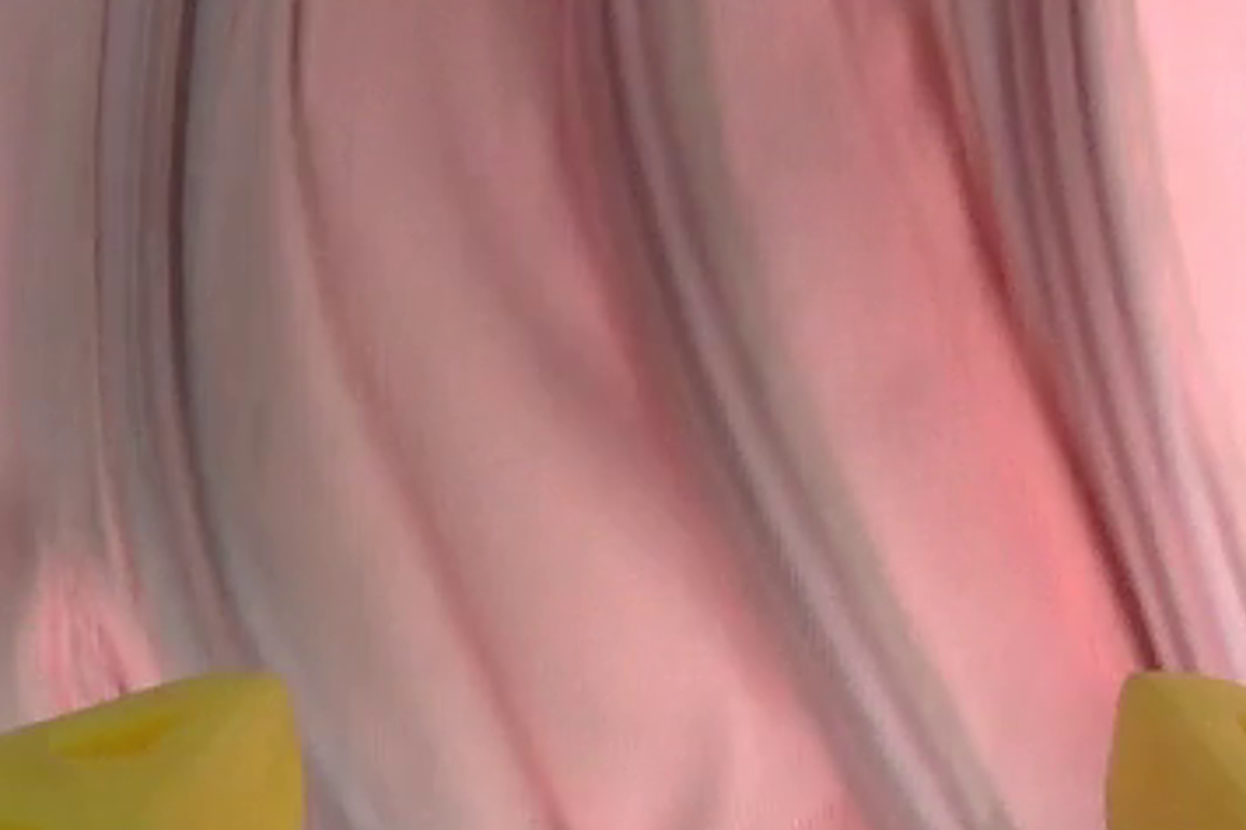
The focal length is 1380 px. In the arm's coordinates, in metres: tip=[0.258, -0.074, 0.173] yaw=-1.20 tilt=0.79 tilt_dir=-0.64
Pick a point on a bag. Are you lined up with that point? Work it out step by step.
Bag: pixel (792, 71)
Spot straight below the gripper: (355, 573)
Error right in the image ≈ 0.028 m
Error up in the image ≈ 0.048 m
Image right, in the arm's axes = (cos(yaw), sin(yaw)) = (cos(-1.20), sin(-1.20)) = (0.362, -0.932)
Image up, in the arm's axes = (-sin(yaw), cos(yaw)) = (0.932, 0.362)
Move = error right × image right + error up × image up = 0.028 × (0.362, -0.932) + 0.048 × (0.932, 0.362) = (0.055, -0.009) m
Target = tip + move = (0.258, -0.074) + (0.055, -0.009) = (0.313, -0.083) m
Length of the move = √(0.055² + (-0.009)²) = 0.056 m
Lined up (within 0.02 m)? 0.056 ≥ 0.02, so no
